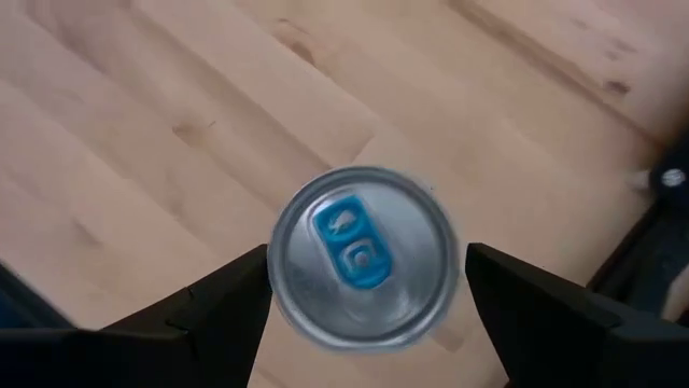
The width of the silver can is 5.0 cm.
The silver can sits 9.2 cm from the camera.
